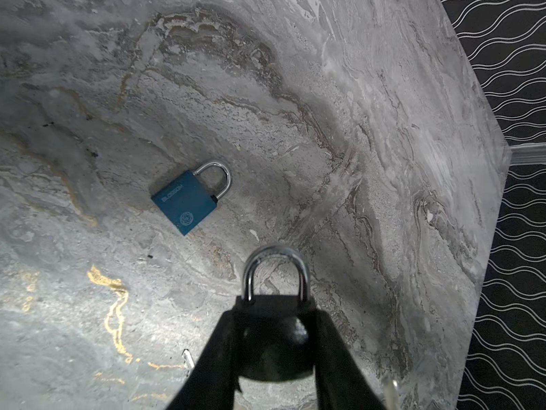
depth at the point at (134, 290)	180 mm
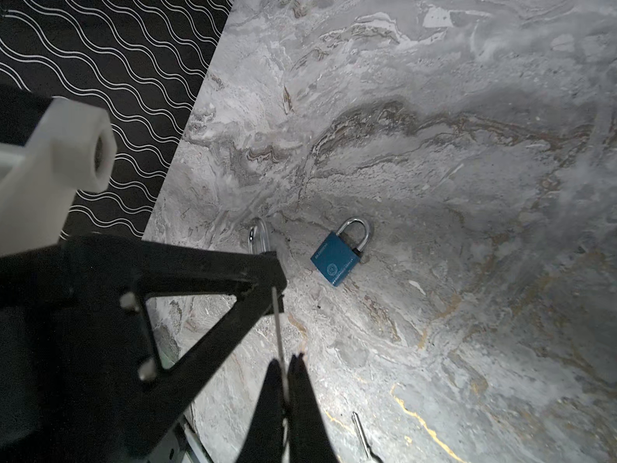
depth at the point at (315, 289)	264 mm
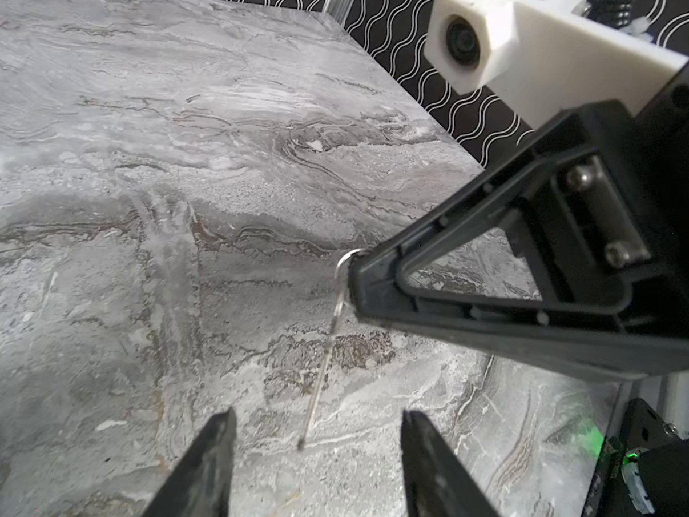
depth at the point at (170, 510)	71 mm
